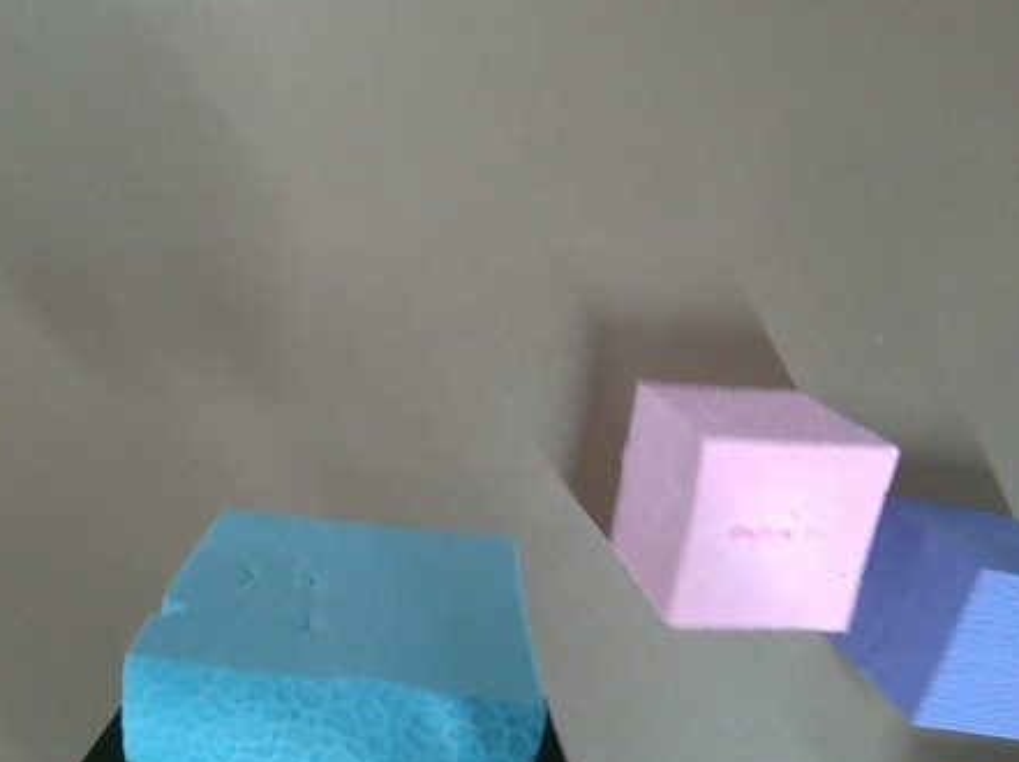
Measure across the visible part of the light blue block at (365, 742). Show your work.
Actual span ≈ 5.8 cm
Edge pixels: (126, 745), (539, 741)
Apparent span = √((539 − 126)² + (745 − 741)²) = 413 px
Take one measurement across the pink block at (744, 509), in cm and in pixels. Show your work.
Actual span ≈ 8.3 cm
Edge pixels: (617, 500), (877, 519)
Apparent span = √((877 − 617)² + (519 − 500)²) = 261 px
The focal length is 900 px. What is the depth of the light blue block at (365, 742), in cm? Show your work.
Distance = focal length × actual span / apparent span = 900 × 5.8 / 413 = 12.6 cm
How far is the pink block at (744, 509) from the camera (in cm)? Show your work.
Distance = focal length × actual span / apparent span = 900 × 8.3 / 261 = 28.6 cm
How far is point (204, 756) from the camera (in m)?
0.125
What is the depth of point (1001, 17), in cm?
28.3
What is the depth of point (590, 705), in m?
0.358
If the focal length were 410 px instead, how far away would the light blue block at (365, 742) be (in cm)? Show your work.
Distance = focal length × actual span / apparent span = 410 × 5.8 / 413 = 5.8 cm
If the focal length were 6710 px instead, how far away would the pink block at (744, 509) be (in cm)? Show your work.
Distance = focal length × actual span / apparent span = 6710 × 8.3 / 261 = 213.4 cm
